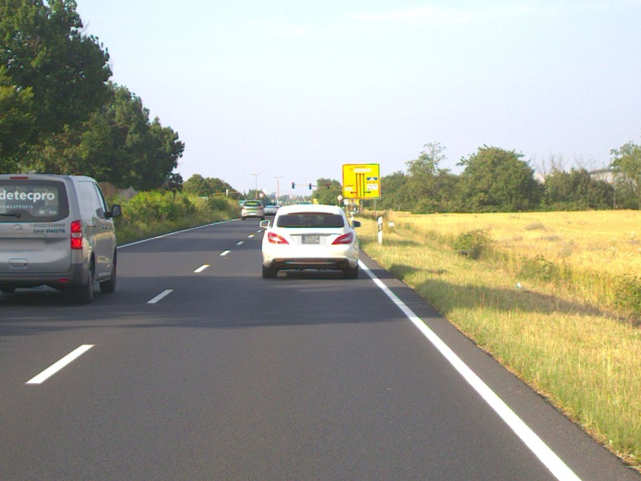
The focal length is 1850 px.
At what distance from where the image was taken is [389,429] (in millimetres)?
12335

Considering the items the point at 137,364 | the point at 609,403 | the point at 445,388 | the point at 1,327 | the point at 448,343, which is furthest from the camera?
the point at 1,327

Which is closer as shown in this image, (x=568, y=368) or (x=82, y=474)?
(x=82, y=474)

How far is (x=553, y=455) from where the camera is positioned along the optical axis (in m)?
10.9

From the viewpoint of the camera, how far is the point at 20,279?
24.8 meters

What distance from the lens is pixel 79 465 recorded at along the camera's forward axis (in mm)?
10644

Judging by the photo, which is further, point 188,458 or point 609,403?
point 609,403

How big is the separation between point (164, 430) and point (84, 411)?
1.15 metres

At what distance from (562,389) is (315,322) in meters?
8.14

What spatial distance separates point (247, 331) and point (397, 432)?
896 cm

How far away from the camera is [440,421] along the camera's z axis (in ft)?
41.9

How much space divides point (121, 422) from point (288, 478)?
8.06 feet

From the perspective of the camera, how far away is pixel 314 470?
1056 centimetres

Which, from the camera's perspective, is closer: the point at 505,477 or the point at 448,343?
the point at 505,477

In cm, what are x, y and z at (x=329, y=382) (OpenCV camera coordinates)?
(8, 117, 1537)

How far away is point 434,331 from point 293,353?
2814 mm

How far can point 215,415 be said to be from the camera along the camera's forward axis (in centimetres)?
1290

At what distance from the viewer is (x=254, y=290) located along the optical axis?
30034 mm

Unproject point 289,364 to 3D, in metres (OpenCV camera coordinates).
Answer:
(-0.28, 1.11, 16.56)

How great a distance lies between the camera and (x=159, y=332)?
20644mm

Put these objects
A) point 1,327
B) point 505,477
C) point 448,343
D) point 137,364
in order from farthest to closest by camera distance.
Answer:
point 1,327 → point 448,343 → point 137,364 → point 505,477

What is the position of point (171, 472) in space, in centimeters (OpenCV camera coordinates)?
(-83, 128, 1034)

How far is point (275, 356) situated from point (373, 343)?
1.92m
